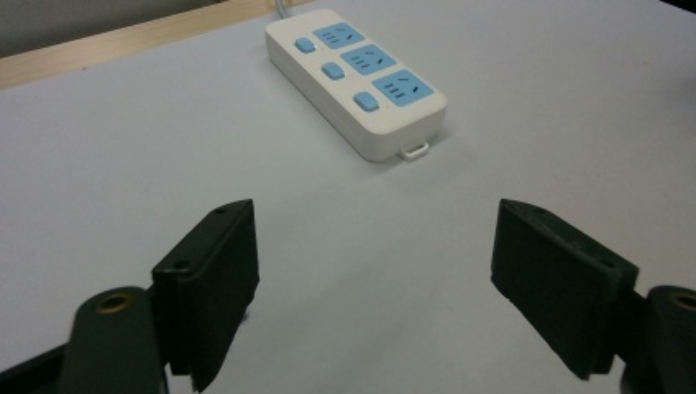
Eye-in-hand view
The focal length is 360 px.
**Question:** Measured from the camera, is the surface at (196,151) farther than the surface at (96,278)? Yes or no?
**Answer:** Yes

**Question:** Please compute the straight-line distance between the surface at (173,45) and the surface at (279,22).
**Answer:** Around 10.9 cm.

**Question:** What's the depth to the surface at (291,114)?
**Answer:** Maybe 28.2 cm.

